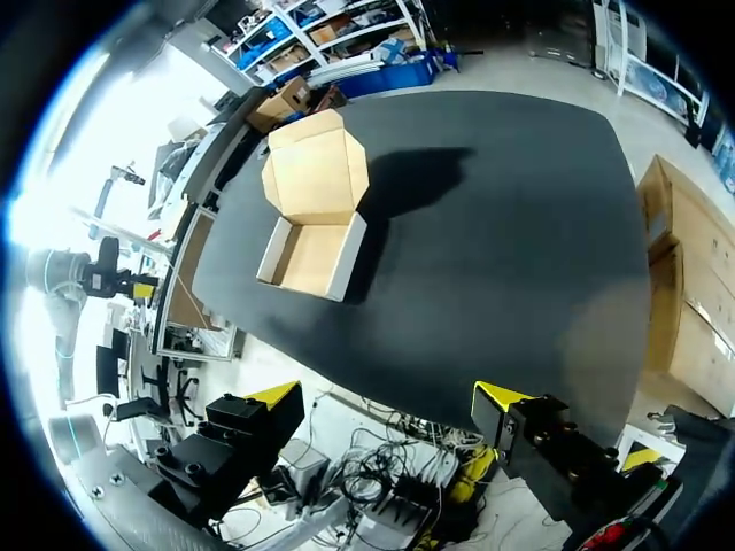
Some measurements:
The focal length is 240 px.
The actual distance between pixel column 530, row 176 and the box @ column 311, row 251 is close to 42.3 cm.
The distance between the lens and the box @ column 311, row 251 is 44.9 cm.
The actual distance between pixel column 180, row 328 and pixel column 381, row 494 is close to 243.5 cm.
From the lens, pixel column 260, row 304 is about 47.8 cm away.
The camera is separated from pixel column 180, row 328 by 185.8 cm.
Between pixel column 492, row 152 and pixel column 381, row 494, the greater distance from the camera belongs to pixel column 381, row 494.
